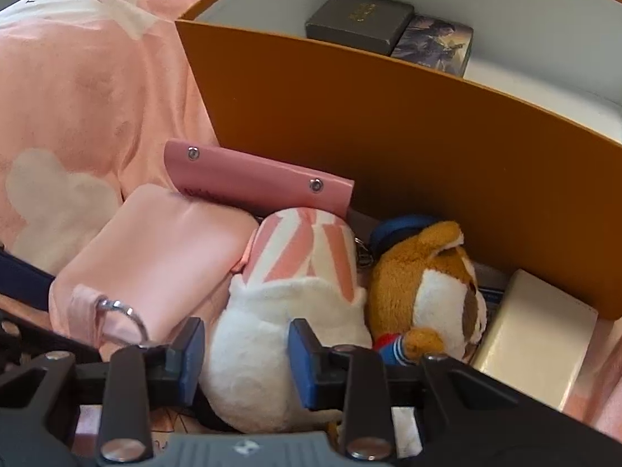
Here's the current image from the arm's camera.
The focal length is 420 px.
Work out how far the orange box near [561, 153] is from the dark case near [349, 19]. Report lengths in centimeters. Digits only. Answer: 24.0
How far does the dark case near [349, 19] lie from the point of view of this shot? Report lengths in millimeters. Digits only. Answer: 316
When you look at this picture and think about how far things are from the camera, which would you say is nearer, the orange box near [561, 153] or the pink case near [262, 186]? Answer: orange box
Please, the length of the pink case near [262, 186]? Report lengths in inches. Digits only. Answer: 4.0
